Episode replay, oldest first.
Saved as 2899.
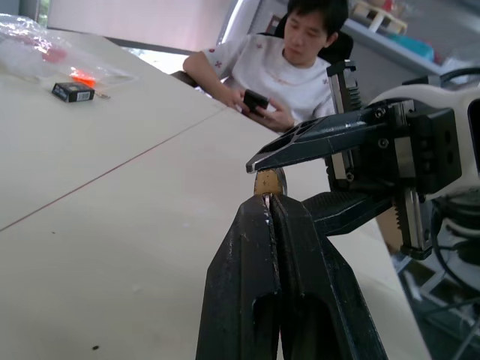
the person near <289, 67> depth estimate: 97.8 cm.
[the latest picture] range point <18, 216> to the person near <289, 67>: 92.5 cm.
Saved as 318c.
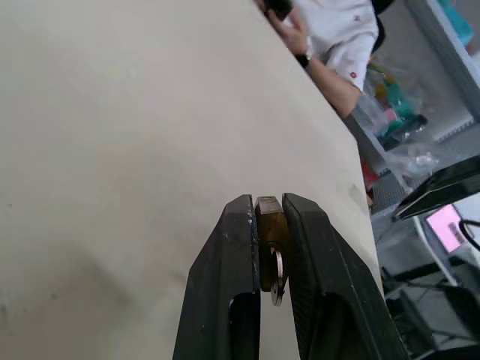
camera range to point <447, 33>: 109.0 cm.
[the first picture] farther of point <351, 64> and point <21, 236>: Point <21, 236>.
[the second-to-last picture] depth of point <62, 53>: 49.6 cm.
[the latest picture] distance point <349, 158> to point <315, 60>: 41.6 cm.
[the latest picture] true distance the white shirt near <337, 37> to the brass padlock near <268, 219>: 90.9 cm.
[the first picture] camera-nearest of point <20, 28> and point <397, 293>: Point <397, 293>.
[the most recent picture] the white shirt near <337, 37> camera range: 83.9 cm.
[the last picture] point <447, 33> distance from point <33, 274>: 143.5 cm.
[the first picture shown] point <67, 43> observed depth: 55.8 cm.
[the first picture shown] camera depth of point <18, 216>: 21.8 cm.
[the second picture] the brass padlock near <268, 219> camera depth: 8.3 cm.
